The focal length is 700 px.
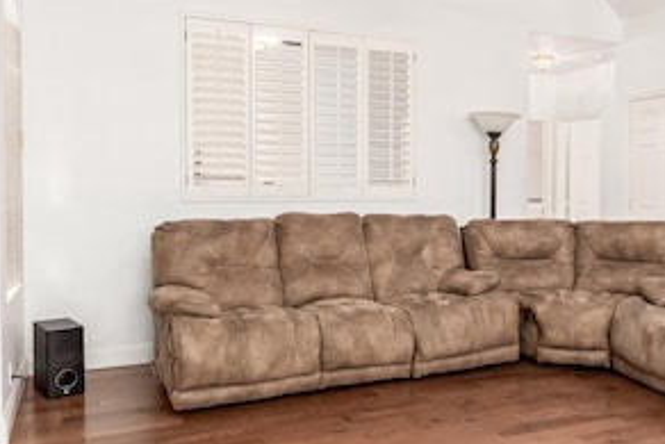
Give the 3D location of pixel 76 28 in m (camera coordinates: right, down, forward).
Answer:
(-1.59, -1.23, 4.66)

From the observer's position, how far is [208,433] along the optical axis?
3.48m

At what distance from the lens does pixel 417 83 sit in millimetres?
5590

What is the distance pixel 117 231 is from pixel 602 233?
10.8 feet

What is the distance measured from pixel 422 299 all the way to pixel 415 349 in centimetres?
40

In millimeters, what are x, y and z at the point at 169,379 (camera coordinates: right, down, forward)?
(-817, 806, 3823)

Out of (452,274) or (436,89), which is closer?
(452,274)

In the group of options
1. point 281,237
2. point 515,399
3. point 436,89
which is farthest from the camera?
point 436,89

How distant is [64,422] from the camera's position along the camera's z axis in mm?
3700

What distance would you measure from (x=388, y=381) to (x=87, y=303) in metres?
1.98

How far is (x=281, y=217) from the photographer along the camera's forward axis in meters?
4.66

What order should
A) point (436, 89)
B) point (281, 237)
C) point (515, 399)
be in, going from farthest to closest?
1. point (436, 89)
2. point (281, 237)
3. point (515, 399)

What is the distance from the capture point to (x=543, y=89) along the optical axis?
8.48m

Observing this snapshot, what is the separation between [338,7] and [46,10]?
1.97m

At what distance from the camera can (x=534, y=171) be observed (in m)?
8.37

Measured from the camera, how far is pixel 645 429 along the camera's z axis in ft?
10.8

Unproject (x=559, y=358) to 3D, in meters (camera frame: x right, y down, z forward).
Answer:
(1.48, 0.89, 4.45)

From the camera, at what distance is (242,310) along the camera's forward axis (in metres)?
4.20

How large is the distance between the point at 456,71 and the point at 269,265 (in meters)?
2.40

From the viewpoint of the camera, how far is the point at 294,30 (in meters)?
5.18

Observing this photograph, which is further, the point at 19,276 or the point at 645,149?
the point at 645,149

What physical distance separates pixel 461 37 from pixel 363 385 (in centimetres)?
306

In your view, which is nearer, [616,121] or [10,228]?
[10,228]
